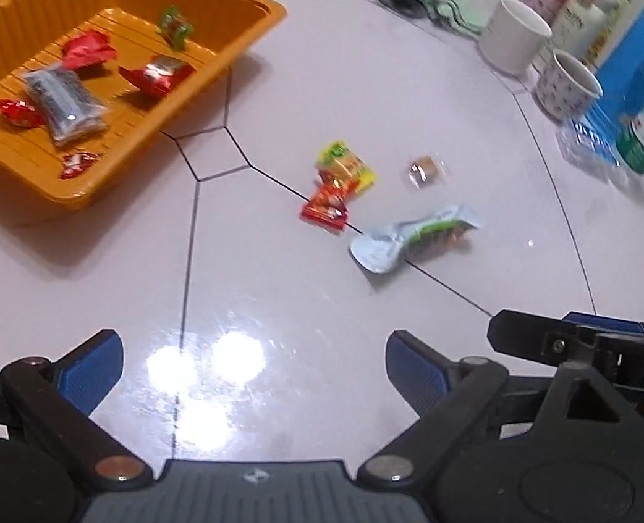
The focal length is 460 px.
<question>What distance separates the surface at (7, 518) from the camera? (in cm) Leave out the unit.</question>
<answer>4.2</answer>
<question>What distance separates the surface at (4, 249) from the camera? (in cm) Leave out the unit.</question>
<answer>25.4</answer>
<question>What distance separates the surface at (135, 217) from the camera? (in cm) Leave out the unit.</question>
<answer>30.0</answer>
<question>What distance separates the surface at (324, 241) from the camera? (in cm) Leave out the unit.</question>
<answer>34.1</answer>
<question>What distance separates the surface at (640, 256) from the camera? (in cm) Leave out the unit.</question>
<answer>48.4</answer>
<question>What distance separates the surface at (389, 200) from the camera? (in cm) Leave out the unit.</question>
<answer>38.3</answer>
